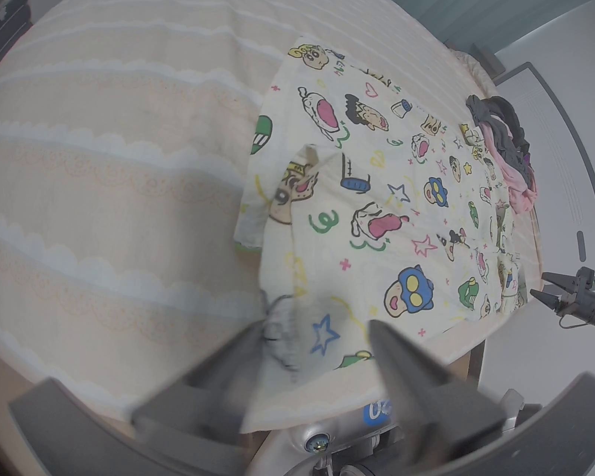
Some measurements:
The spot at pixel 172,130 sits 4.2 inches from the camera.
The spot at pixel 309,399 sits 4.3 inches from the camera.
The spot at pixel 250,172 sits 4.7 inches from the camera.
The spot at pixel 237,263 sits 4.2 inches from the camera.
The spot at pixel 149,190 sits 3.9 inches from the camera.
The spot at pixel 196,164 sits 4.3 inches from the camera.
